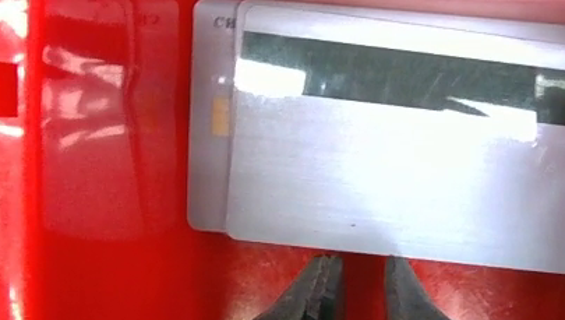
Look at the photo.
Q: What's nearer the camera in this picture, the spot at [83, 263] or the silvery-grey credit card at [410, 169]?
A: The nearer one is the spot at [83, 263].
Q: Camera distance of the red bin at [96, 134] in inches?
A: It's about 3.9 in away.
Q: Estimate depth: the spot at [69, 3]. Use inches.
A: Roughly 3.5 in.
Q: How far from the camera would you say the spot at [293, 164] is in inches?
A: That's 5.5 in.
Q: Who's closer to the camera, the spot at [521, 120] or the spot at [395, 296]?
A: That would be the spot at [395, 296].
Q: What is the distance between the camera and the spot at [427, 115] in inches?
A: It's 5.3 in away.
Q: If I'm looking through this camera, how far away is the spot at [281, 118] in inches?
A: About 5.4 in from the camera.
